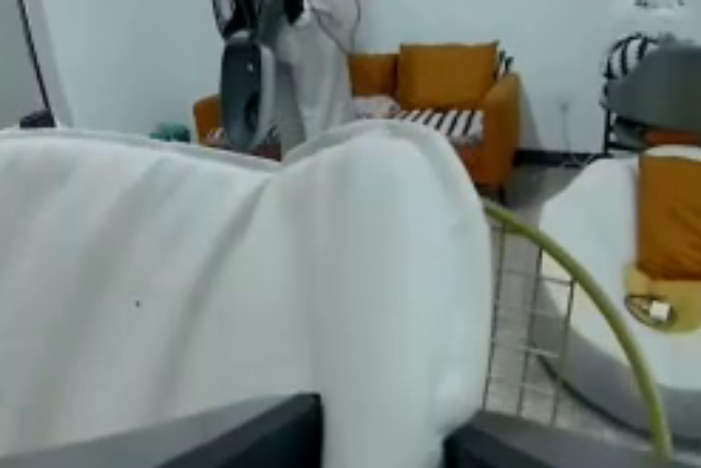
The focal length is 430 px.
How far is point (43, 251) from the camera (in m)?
0.17
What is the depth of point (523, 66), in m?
2.16
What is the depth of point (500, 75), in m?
2.11
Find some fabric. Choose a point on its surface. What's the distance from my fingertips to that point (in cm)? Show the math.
Where the fingertips would meet: pixel (333, 391), depth ~ 10.7 cm
Fabric: pixel (441, 78), depth ~ 215.4 cm
Ahead = object depth - fingertip depth = 215.4 - 10.7 = 204.7 cm
Right of the fingertips ~ 42.6 cm
Down from the fingertips ~ -63.3 cm
Straight-line distance = sqrt(ahead**2 + right**2 + down**2) = sqrt(204.7**2 + 42.6**2 + (-63.3)**2) = 218.5 cm
